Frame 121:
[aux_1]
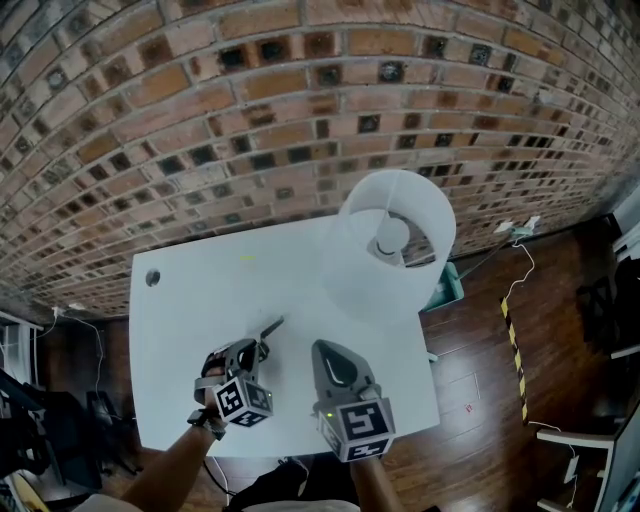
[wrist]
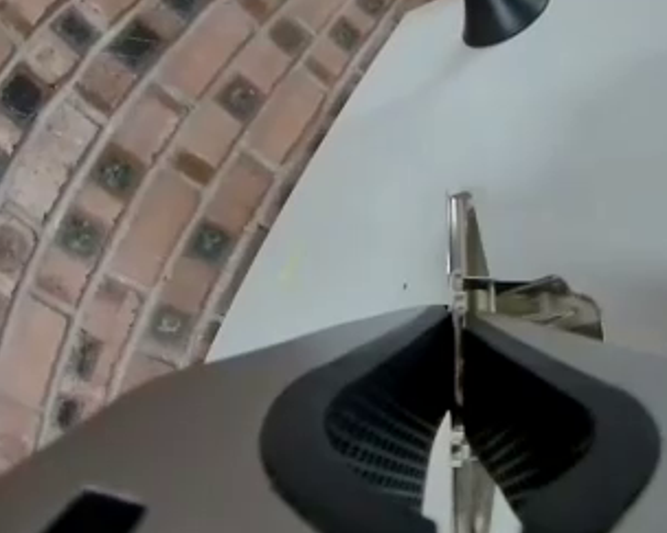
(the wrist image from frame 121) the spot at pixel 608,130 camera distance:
13 cm
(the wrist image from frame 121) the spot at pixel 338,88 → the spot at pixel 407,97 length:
14 cm
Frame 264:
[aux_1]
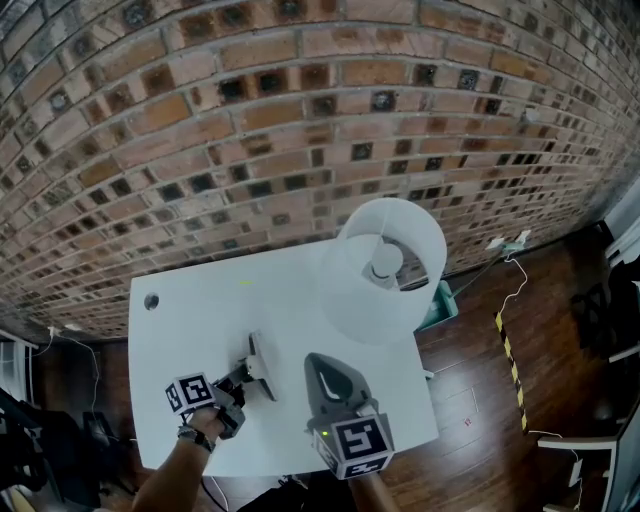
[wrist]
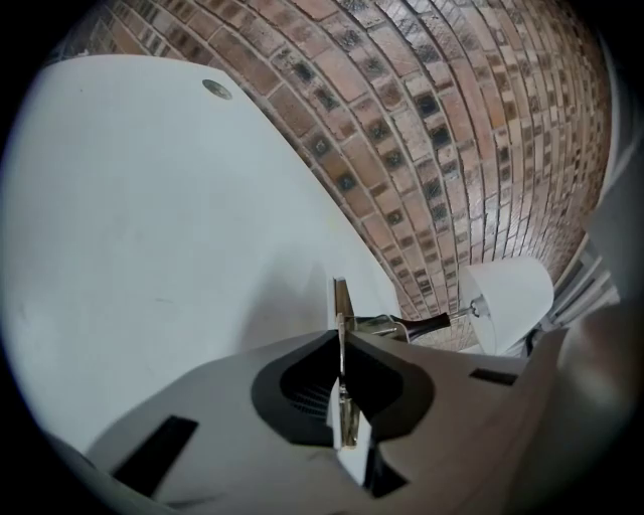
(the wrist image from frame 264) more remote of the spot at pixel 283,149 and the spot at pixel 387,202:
The spot at pixel 387,202
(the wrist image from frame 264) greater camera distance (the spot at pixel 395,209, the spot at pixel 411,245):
The spot at pixel 411,245
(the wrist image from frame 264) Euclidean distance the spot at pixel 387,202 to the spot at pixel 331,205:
15 cm
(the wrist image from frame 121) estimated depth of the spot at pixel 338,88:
40 cm
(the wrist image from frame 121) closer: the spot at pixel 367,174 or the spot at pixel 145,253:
The spot at pixel 367,174
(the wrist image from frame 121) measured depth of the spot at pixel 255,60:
34 cm
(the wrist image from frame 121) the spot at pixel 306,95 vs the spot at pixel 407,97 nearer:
The spot at pixel 407,97
